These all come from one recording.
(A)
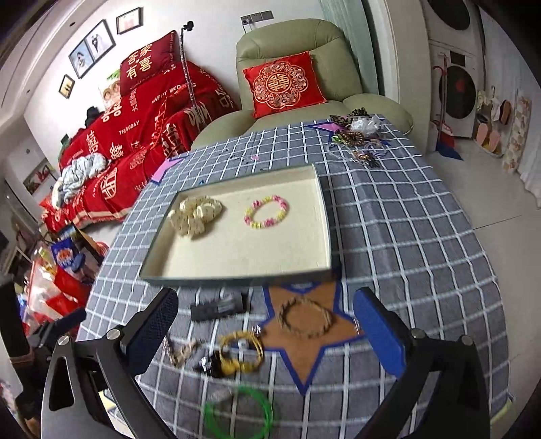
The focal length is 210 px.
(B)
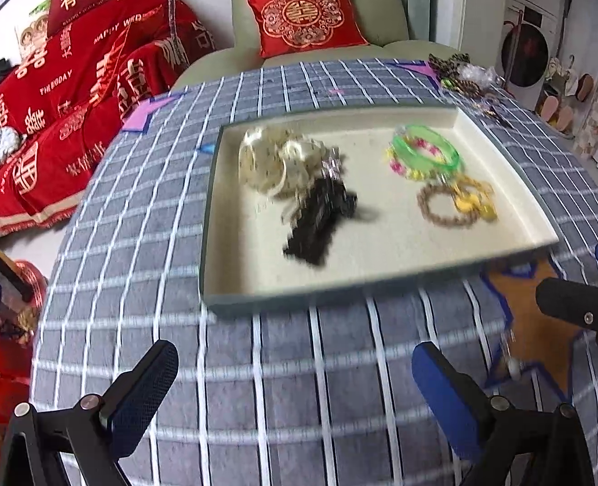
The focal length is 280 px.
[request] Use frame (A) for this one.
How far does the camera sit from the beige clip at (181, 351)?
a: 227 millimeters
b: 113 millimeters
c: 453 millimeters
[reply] a
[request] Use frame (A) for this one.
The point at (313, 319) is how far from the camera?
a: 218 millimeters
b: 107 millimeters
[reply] a
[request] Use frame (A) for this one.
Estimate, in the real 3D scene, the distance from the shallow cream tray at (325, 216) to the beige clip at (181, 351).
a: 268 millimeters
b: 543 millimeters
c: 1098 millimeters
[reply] a
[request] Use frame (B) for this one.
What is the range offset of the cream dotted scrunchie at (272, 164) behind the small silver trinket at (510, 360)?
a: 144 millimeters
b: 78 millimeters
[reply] b
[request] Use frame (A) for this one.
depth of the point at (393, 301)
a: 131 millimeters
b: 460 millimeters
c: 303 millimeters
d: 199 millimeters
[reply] d
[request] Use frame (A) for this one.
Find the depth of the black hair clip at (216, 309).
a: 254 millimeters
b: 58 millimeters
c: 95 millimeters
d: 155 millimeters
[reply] a
